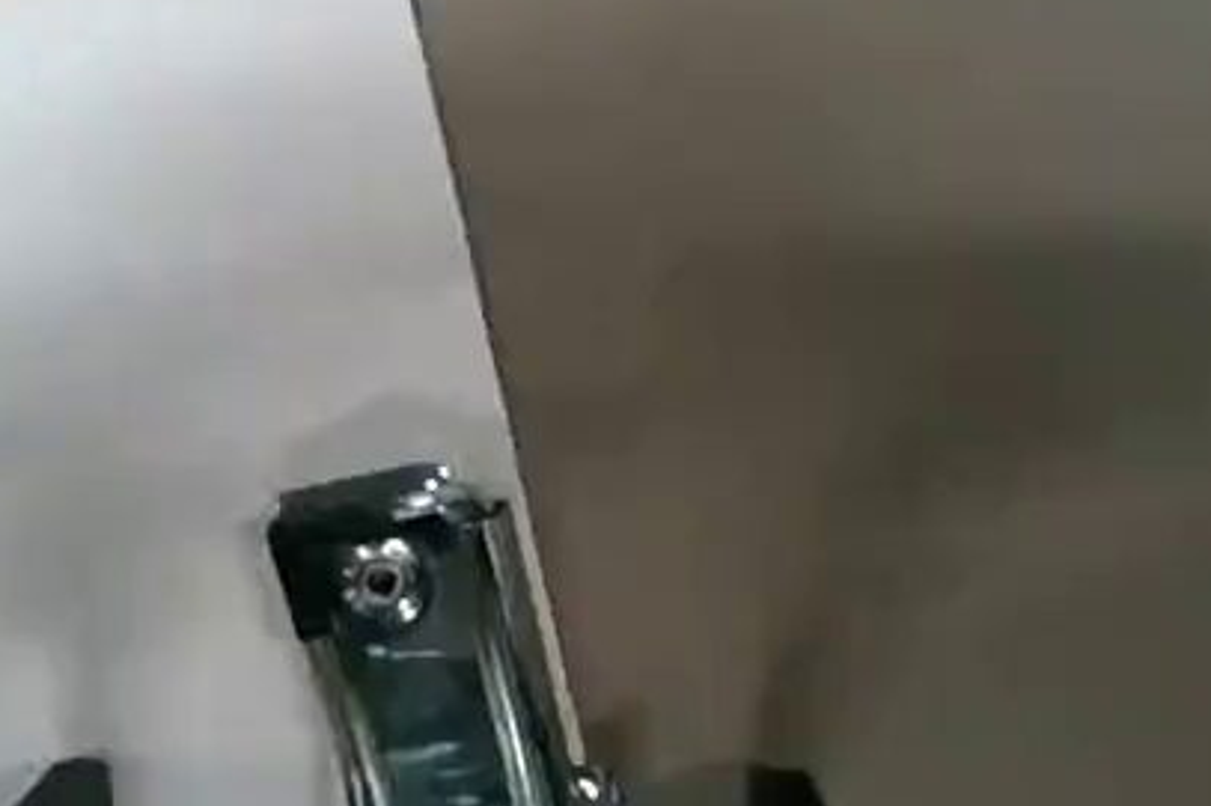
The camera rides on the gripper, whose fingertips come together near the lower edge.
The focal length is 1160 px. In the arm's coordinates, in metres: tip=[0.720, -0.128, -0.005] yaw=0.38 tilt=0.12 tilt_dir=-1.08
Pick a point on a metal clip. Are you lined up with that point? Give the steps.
Metal clip: pixel (438, 792)
Spot straight below the gripper: (438, 792)
Offset right in the picture ≈ 0.001 m
Offset up in the picture ≈ 0.010 m
Picture right, in the arm's axes = (cos(yaw), sin(yaw)) = (cos(0.38), sin(0.38)) = (0.929, 0.371)
Picture up, in the arm's axes = (-sin(yaw), cos(yaw)) = (-0.371, 0.929)
Move = offset right · picture right + offset up · picture up = 0.001 · (0.929, 0.371) + 0.010 · (-0.371, 0.929) = (-0.003, 0.010) m
New position = tip + move = (0.720, -0.128) + (-0.003, 0.010) = (0.717, -0.118) m
Length of the move = √((-0.003)² + 0.010²) = 0.010 m
Lined up (within 0.02 m)? 0.010 < 0.02, so yes
